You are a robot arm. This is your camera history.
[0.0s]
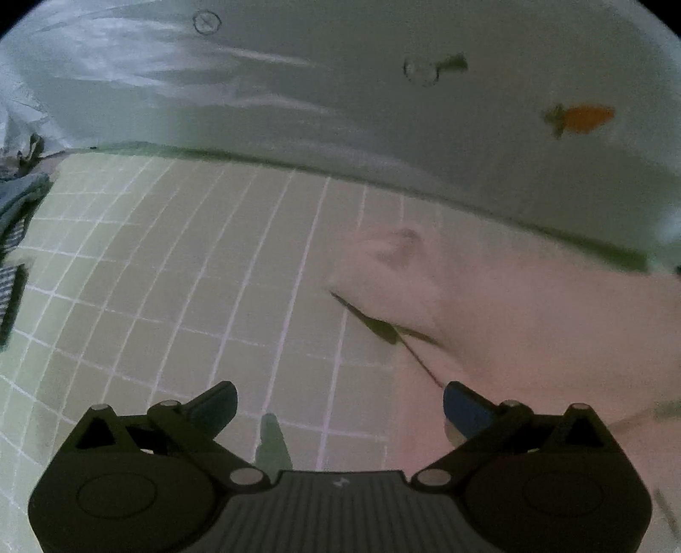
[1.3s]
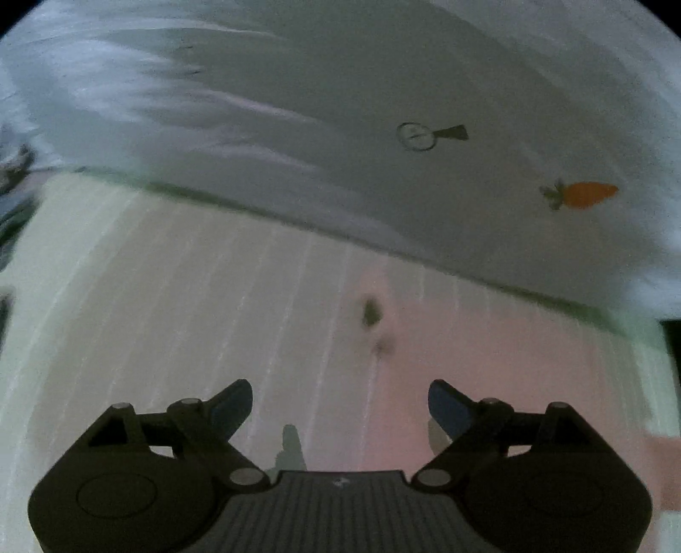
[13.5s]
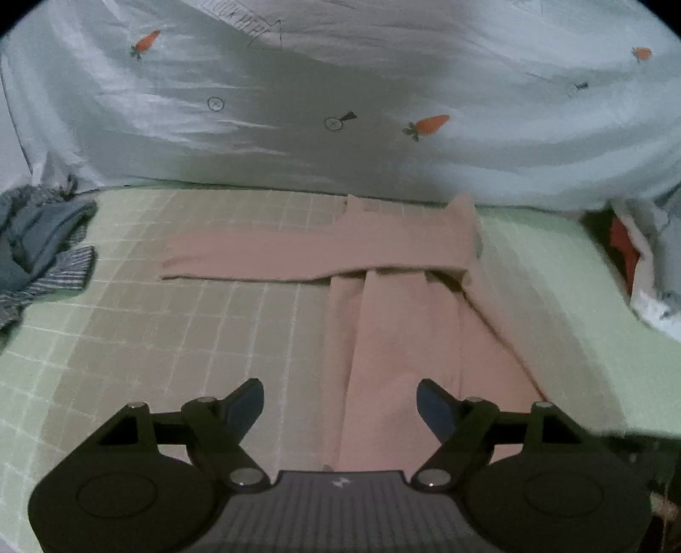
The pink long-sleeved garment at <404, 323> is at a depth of 12.9 inches.
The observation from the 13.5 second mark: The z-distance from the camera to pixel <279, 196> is 19.3 inches.
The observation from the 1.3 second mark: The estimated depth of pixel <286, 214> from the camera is 11.7 inches.
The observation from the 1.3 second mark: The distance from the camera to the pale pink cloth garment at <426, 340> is 10.2 inches.
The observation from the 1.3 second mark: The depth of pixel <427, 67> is 5.7 inches.
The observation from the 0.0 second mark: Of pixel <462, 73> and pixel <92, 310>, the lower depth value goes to pixel <462, 73>.
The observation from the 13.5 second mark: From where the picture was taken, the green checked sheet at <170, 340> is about 11.5 inches away.
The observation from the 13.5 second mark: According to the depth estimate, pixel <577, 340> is 13.2 inches from the camera.
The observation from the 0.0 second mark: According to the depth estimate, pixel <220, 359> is 7.6 inches from the camera.
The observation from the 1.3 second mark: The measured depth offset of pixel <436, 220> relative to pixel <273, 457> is 2.8 inches.
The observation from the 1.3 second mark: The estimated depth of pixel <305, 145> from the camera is 8.8 inches.
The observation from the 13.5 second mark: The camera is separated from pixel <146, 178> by 19.3 inches.
